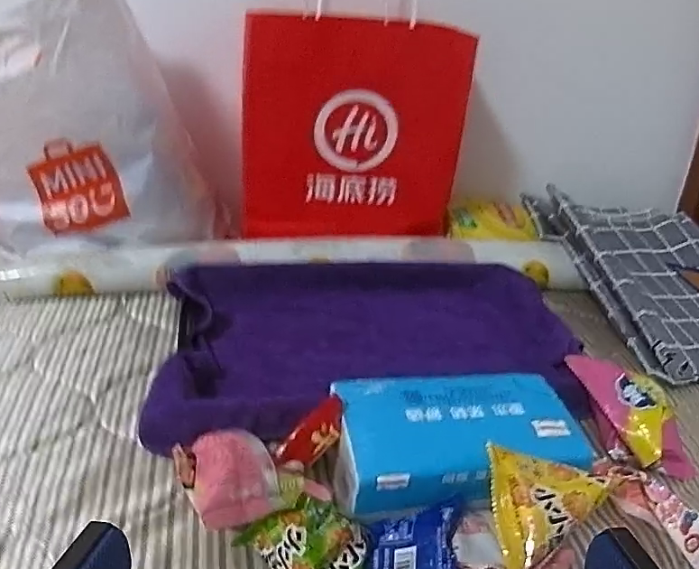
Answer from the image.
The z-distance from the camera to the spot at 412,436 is 30.9 centimetres.
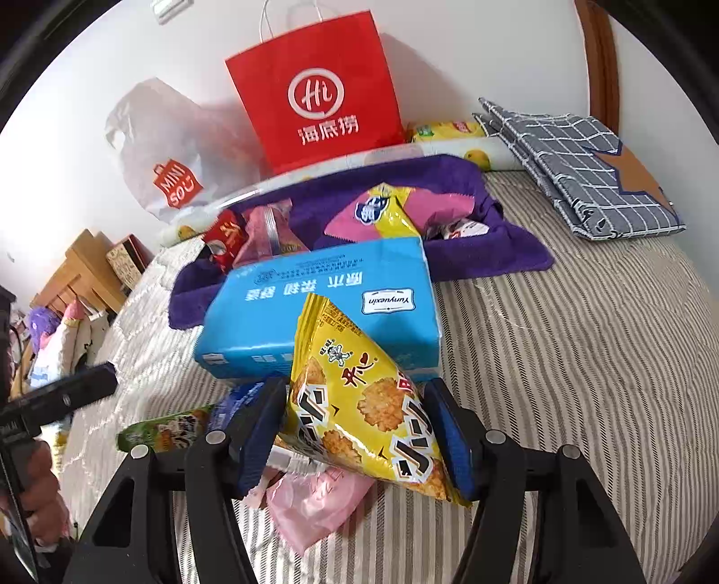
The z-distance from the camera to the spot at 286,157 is 40.1 centimetres.
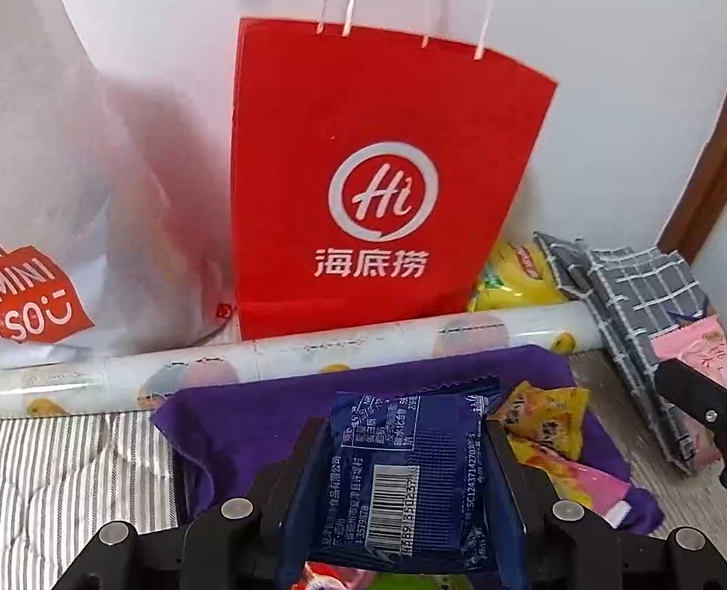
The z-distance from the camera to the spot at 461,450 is 10.3 centimetres.
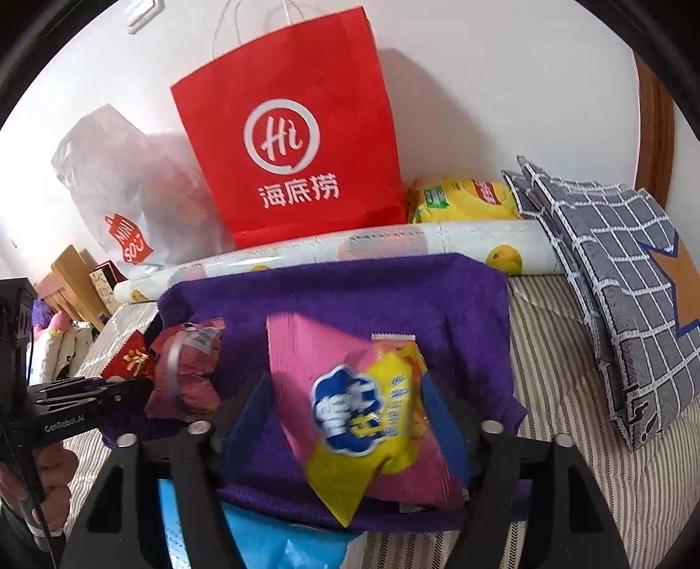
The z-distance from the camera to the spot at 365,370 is 11.3 centimetres.
